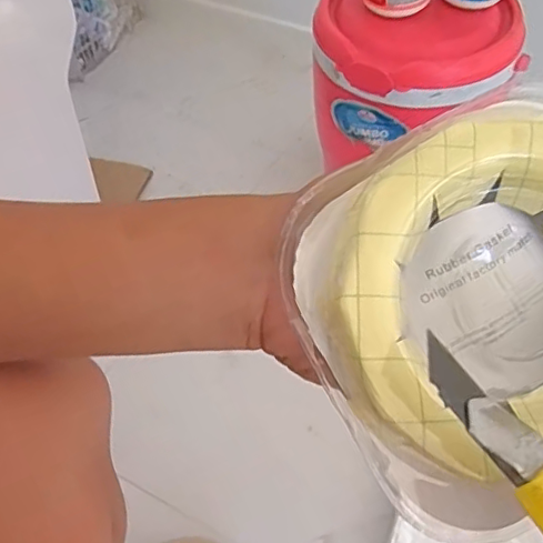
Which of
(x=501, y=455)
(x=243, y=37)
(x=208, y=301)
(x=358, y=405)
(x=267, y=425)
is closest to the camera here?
(x=501, y=455)

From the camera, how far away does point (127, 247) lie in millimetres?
246

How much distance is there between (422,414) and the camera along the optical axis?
7.54 inches

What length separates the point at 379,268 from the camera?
0.645 ft

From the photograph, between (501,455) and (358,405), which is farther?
(358,405)

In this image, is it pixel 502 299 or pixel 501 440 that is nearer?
pixel 501 440

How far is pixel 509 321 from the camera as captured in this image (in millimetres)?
232

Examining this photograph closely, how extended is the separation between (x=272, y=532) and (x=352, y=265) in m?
0.596

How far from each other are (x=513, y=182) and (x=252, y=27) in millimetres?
1120

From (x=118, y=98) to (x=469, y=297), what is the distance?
1.085m

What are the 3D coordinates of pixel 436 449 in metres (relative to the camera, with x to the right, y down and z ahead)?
(0.052, 0.056, 0.190)

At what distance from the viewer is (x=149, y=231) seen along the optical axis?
0.249 meters

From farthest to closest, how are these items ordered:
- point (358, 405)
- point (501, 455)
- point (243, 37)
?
point (243, 37), point (358, 405), point (501, 455)

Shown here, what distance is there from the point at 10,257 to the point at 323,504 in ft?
1.846

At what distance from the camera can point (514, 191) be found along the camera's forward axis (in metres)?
0.216

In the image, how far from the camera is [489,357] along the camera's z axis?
0.771 feet

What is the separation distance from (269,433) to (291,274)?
61.2 cm

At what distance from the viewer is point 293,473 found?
2.474 feet

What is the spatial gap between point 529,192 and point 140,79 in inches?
44.11

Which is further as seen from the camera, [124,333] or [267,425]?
[267,425]

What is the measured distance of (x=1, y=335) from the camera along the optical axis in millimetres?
263

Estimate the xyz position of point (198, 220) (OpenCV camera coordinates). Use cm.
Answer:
(-2.9, -2.0, 24.9)

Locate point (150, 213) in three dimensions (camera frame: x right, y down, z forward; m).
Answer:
(-0.049, -0.023, 0.257)
